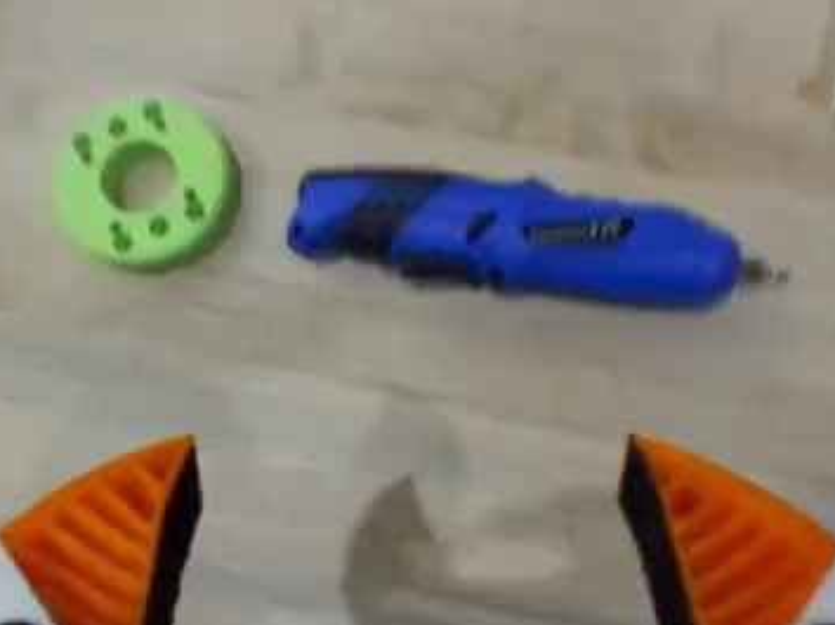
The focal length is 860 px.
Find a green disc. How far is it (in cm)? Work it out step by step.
Location: (152, 237)
Opposite edges: (55, 185), (237, 185)
Span in pixels = 237 - 55 = 182 px
Real span ≈ 9.0 cm
Distance = focal length · real span / span in pixels = 860 · 9.0 / 182 = 42.5 cm
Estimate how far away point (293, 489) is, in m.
0.416
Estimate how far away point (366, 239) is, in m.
0.397
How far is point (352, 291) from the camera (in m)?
0.426
